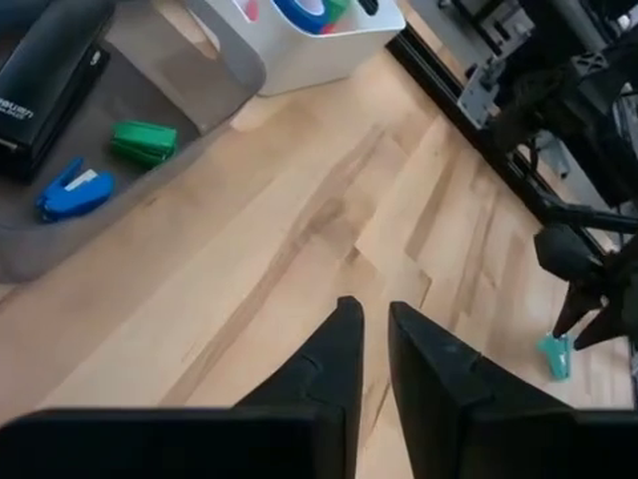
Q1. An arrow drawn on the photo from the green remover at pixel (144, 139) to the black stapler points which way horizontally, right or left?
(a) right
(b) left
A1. (b)

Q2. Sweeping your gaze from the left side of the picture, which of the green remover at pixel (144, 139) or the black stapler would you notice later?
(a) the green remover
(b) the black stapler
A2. (a)

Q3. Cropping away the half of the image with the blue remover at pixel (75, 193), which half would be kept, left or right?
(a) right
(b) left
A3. (a)

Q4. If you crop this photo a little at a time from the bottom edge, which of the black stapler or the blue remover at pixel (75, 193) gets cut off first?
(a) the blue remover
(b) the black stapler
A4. (a)

